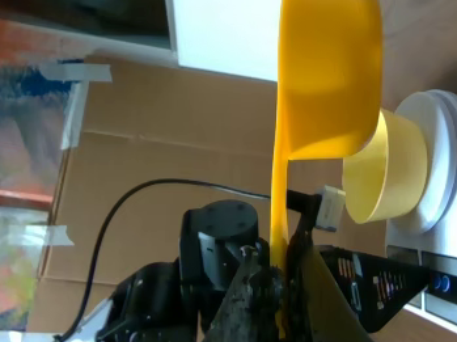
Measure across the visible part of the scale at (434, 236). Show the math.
True span ~ 21.2 cm
Edges: (431, 90), (437, 324)
Span in pixels = sqrt((437 - 431)**2 + (324 - 90)**2) = 234 px
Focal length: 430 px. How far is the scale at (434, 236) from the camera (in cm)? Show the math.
Depth = focal length * true span / span in pixels = 430 * 21.2 / 234 = 39.0 cm
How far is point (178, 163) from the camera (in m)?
1.17
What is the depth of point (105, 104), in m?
1.17
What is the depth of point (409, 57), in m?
0.55
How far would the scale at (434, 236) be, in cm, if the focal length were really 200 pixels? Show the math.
Depth = focal length * true span / span in pixels = 200 * 21.2 / 234 = 18.1 cm
